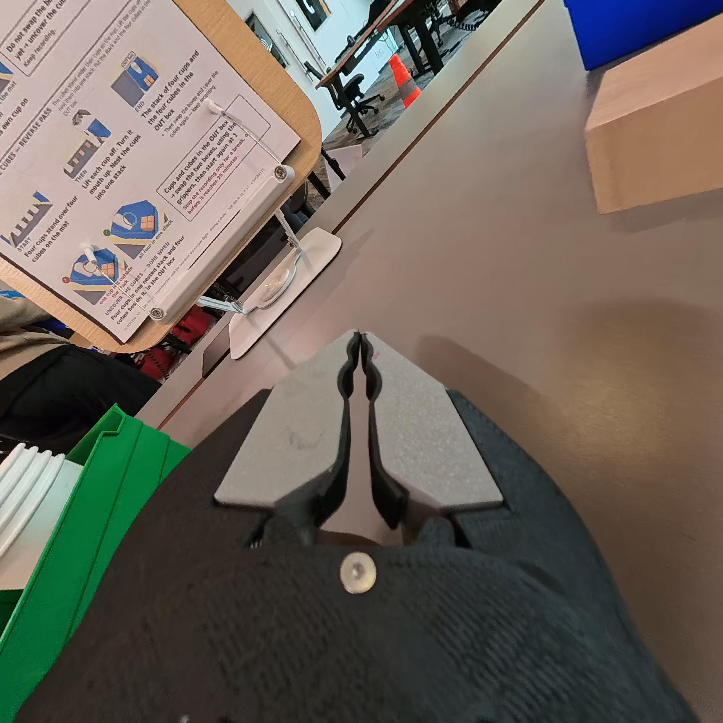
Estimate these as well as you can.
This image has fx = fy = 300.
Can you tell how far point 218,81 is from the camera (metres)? 0.291 metres
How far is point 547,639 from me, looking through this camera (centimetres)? 4.3 centimetres
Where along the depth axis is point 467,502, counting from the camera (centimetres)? 6.4 centimetres
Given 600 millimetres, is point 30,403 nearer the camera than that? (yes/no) no
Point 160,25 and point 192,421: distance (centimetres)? 41.1 centimetres
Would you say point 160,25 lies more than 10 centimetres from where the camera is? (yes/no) yes
